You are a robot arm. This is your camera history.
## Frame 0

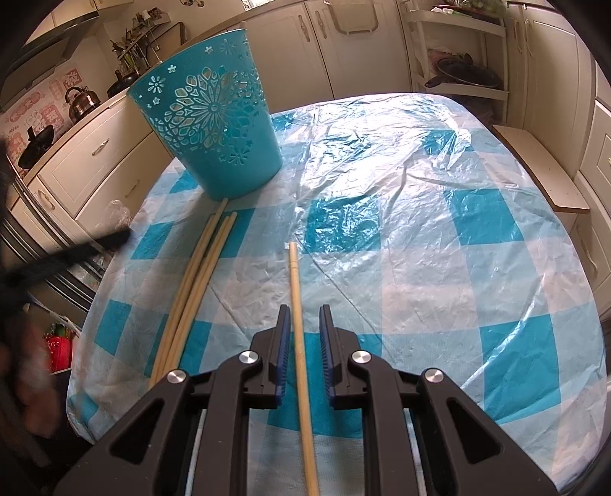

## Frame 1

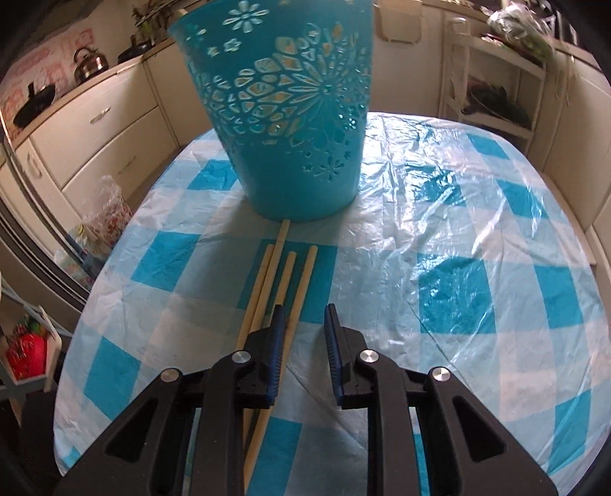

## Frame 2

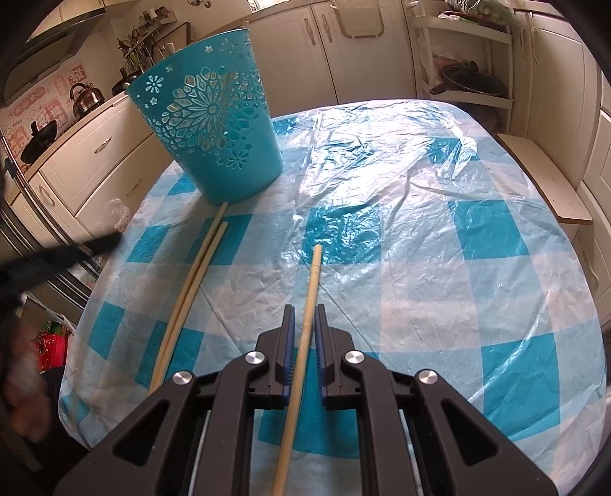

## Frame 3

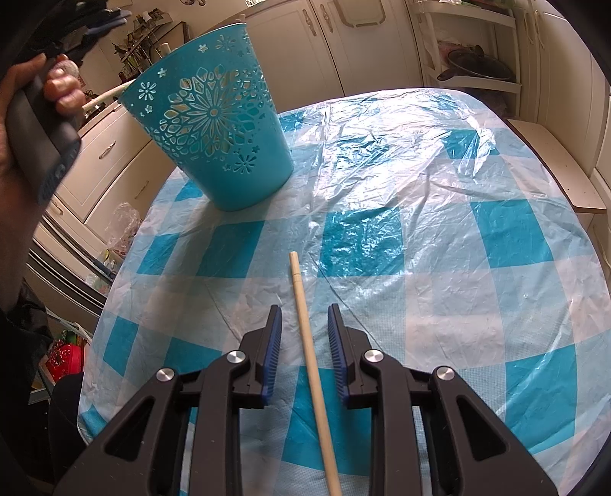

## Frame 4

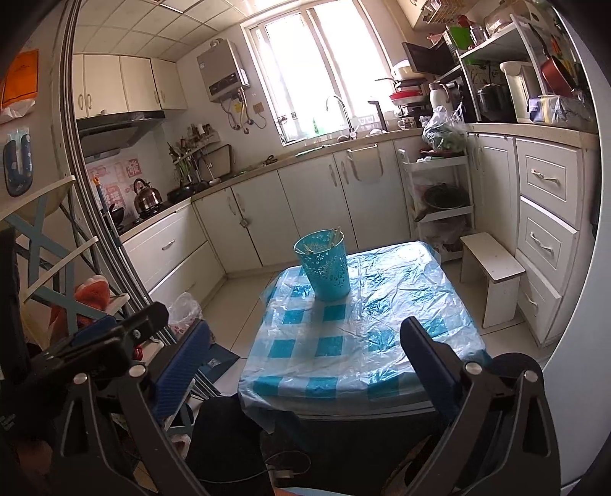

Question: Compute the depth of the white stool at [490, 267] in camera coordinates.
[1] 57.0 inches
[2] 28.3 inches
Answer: [2]

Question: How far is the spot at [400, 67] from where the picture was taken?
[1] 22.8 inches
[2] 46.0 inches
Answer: [2]

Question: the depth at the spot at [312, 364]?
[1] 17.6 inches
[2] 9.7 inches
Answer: [1]

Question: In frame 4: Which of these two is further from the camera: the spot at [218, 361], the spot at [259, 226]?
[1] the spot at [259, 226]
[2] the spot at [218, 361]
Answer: [1]

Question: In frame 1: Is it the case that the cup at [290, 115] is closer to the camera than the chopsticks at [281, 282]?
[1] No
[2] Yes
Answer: [2]

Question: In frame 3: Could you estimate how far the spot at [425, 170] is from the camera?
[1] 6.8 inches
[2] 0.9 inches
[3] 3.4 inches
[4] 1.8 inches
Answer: [1]

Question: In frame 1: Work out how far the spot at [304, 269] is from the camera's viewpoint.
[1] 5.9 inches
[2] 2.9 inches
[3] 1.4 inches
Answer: [1]

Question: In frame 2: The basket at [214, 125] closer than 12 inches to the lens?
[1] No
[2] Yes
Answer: [2]

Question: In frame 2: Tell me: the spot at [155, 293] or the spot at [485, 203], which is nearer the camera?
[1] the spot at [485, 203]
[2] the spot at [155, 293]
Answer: [1]

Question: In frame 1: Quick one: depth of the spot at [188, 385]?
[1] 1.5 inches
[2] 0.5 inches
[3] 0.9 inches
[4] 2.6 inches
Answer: [4]

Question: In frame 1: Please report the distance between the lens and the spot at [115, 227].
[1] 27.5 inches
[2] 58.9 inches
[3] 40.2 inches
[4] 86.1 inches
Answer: [1]

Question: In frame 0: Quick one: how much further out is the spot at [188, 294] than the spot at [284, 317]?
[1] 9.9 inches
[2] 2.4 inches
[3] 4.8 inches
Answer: [2]

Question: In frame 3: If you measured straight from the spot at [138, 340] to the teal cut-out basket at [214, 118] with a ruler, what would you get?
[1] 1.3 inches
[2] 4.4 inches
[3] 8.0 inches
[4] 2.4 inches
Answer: [3]

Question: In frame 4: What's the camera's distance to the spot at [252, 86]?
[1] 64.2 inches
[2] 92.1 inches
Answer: [1]

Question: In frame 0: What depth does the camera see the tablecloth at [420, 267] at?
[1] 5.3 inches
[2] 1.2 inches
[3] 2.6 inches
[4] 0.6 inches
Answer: [1]

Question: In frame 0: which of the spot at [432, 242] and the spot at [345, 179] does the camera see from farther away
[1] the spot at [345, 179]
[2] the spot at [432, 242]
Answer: [1]

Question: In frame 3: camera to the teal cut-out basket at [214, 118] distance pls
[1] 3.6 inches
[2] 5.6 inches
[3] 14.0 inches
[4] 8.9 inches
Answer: [2]

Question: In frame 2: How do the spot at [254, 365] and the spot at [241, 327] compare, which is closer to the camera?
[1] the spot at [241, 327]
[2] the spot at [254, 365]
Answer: [2]

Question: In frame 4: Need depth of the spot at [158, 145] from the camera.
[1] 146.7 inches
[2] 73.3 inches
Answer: [2]

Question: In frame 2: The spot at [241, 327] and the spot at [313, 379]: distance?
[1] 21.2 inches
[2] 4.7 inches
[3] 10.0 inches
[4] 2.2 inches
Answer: [4]

